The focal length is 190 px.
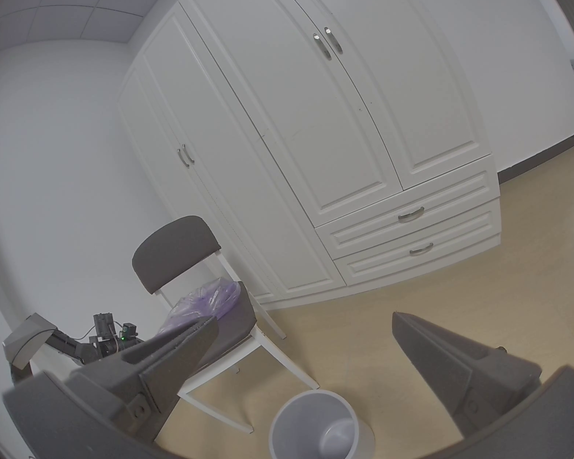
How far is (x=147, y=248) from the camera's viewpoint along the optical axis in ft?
2.308

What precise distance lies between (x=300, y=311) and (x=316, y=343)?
10.95 inches

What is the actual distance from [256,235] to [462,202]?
93.2 centimetres

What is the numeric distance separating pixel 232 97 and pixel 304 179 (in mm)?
457

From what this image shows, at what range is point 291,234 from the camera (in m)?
0.884

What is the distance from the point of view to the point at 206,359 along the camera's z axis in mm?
443

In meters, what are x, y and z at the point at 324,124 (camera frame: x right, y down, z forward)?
(0.133, -0.379, 0.619)

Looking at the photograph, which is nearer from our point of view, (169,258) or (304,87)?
(304,87)

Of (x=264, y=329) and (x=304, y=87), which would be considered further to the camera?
(x=264, y=329)

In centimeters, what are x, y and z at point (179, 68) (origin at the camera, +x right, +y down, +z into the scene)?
(-52.5, -74.6, 65.4)

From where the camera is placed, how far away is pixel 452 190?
55.6 cm

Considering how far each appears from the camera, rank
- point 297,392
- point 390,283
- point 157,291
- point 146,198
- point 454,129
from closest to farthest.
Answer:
point 454,129
point 297,392
point 157,291
point 390,283
point 146,198

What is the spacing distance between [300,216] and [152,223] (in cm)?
97.3

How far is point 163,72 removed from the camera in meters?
0.680

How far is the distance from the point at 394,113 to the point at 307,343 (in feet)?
3.418

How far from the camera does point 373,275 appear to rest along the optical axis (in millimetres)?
850

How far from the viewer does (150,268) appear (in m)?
0.702

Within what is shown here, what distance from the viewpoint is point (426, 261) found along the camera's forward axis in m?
0.726

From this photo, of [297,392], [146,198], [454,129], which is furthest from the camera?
[146,198]

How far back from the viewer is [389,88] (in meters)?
0.489

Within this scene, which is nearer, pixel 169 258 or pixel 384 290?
pixel 169 258

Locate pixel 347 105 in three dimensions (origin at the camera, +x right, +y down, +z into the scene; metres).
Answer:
(0.204, -0.433, 0.563)

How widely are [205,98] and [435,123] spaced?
92.6cm
